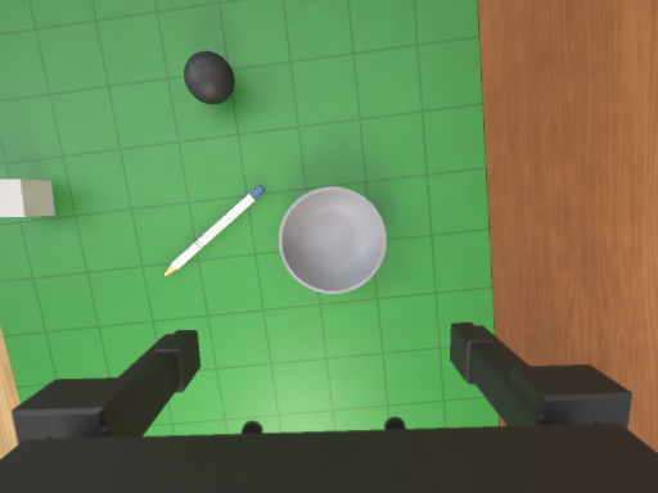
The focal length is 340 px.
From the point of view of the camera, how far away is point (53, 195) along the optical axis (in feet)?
1.126

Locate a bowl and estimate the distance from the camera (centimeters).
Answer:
[332,240], 33.6 centimeters

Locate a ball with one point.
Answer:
(208, 77)

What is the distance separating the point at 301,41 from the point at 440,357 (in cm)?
33.8

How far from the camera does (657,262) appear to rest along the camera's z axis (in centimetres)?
45.1

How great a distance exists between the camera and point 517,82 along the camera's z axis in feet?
2.418

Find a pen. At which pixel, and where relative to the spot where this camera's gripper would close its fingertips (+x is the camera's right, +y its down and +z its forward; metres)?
(216,229), offset (-0.108, -0.059, 0.188)

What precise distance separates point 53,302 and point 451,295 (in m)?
0.414

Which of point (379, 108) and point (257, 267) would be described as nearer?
point (379, 108)

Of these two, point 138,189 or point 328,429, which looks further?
point 328,429

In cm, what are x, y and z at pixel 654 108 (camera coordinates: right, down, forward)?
(41.1, -17.4, 43.1)

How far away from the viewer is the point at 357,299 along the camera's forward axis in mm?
348

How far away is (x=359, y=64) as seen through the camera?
0.317 m

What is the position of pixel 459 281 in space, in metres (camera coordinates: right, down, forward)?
(0.131, 0.035, 0.342)

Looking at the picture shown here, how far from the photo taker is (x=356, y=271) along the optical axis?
330mm

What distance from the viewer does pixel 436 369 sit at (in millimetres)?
355

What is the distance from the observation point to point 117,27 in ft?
1.048

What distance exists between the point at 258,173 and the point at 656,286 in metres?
0.535

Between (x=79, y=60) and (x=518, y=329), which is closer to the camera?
(x=79, y=60)

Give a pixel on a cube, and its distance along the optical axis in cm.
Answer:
(26, 198), 31.4 cm

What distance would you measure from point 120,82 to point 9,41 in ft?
0.363
